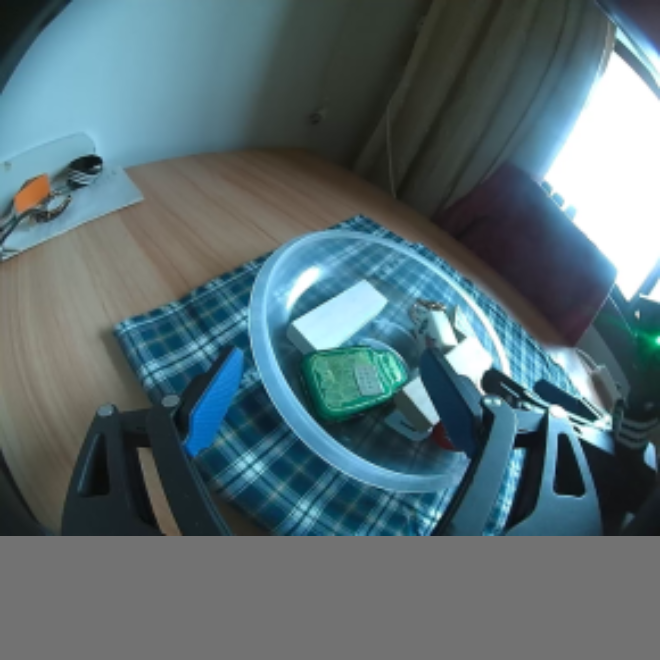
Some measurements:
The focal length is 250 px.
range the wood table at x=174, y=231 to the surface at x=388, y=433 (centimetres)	24
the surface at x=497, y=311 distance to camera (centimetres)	32
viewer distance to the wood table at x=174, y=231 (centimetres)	20
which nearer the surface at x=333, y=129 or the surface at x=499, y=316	surface at x=499, y=316
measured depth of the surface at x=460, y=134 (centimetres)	52
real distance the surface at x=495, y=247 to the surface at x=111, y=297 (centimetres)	67
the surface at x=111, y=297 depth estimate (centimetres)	13
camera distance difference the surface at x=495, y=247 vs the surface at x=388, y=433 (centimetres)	37
